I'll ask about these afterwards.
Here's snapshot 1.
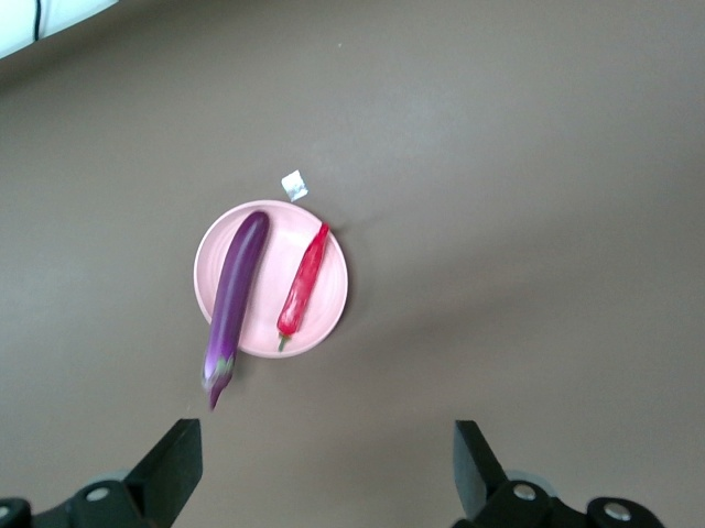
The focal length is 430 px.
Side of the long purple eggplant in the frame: left.
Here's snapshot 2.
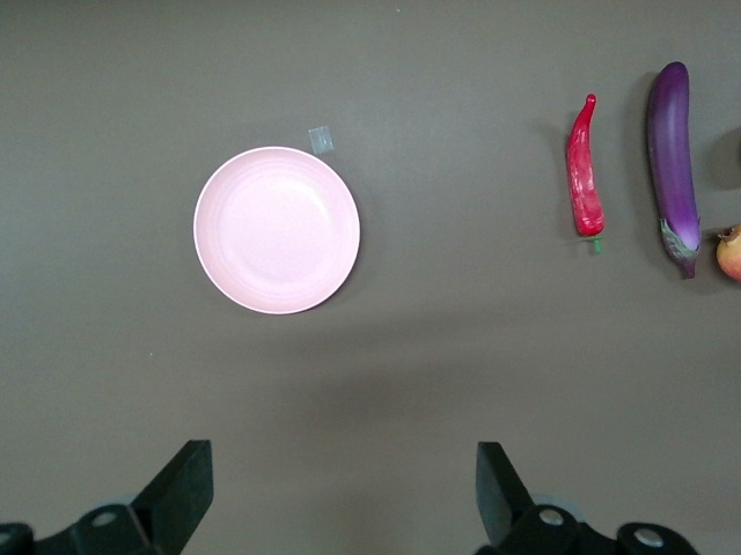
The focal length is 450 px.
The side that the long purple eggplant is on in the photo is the right.
